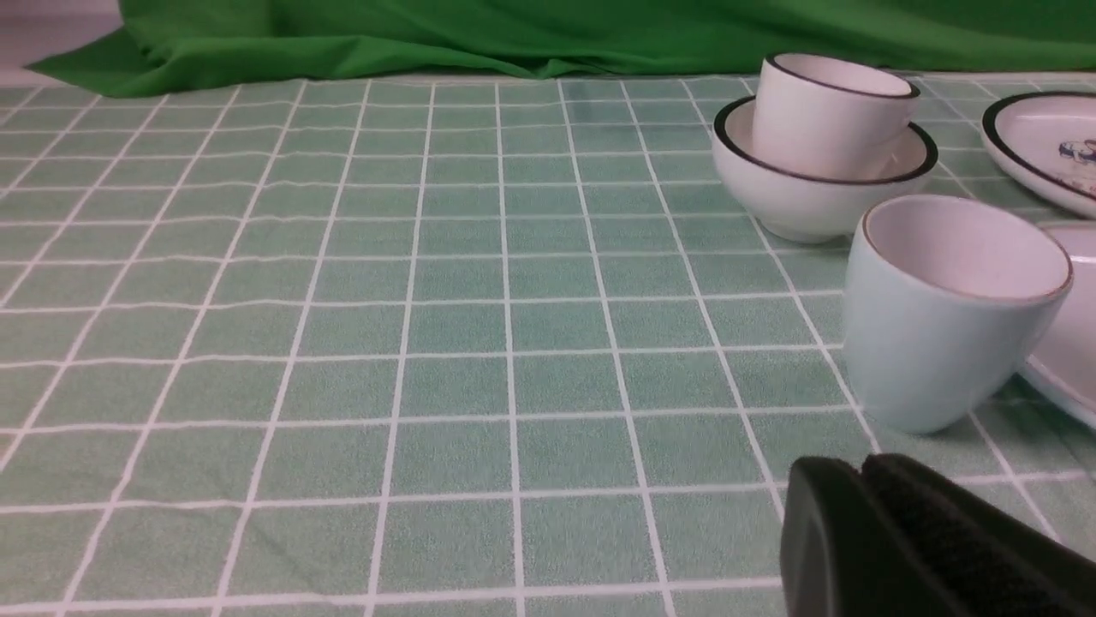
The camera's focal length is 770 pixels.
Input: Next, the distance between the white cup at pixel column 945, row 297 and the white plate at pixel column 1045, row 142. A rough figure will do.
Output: The straight-line distance between the white cup at pixel column 945, row 297 and the white plate at pixel column 1045, row 142 is 0.34 m.
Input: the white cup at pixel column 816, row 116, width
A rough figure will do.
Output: Measured across, the white cup at pixel column 816, row 116 comes to 0.07 m.
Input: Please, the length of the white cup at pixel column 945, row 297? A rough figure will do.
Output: The longest side of the white cup at pixel column 945, row 297 is approximately 0.09 m.
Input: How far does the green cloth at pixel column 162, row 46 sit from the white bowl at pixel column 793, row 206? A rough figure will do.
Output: Measured in 3D, the distance from the white bowl at pixel column 793, row 206 to the green cloth at pixel column 162, row 46 is 0.46 m.
